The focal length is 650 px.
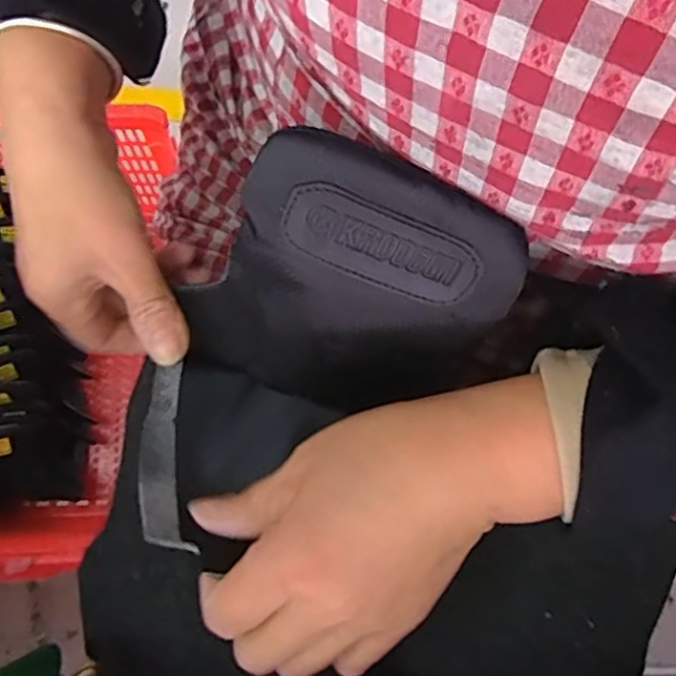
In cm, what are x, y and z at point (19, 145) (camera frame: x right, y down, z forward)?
(-13.7, -8.3, 27.8)

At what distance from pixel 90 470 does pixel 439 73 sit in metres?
0.94

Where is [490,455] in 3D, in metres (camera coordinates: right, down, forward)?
(0.056, 0.044, 0.239)

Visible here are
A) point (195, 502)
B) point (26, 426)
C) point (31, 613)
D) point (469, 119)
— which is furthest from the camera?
point (31, 613)

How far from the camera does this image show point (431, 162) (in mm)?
210

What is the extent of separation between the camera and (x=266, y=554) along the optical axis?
240 millimetres

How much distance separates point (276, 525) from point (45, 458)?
2.550 feet

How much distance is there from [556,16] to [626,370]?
5.00 inches

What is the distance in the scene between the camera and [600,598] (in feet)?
1.11

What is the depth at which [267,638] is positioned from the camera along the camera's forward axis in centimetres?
25.3

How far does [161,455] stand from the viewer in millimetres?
306

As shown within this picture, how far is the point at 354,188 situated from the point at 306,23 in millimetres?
53

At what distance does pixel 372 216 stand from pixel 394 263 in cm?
2.1

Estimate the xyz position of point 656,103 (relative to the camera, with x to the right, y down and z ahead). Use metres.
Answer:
(0.073, -0.054, 0.149)

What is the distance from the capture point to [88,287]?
1.024ft

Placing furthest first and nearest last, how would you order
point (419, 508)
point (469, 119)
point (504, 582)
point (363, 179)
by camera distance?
point (504, 582)
point (419, 508)
point (363, 179)
point (469, 119)

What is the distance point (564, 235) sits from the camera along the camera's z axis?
211 mm

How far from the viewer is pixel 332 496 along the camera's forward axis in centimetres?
24.1

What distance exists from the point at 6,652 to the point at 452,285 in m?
1.02

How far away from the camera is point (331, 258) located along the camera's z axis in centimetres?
24.1

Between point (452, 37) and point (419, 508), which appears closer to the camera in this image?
point (452, 37)

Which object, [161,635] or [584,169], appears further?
[161,635]

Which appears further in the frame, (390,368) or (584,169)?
(390,368)
